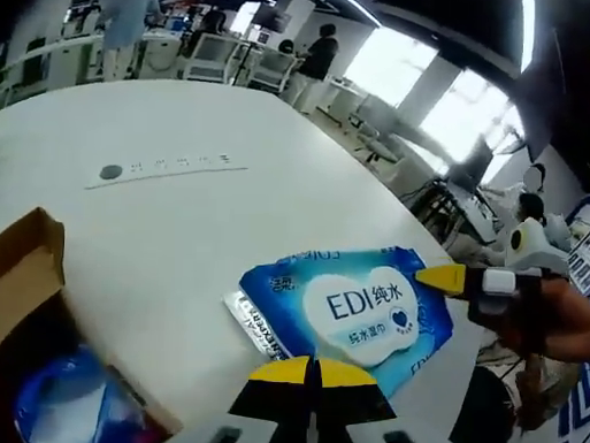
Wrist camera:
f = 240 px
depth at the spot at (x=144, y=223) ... 26.3 cm
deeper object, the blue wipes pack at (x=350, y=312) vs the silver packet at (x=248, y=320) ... the silver packet
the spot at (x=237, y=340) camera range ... 21.5 cm
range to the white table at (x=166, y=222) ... 28.0 cm
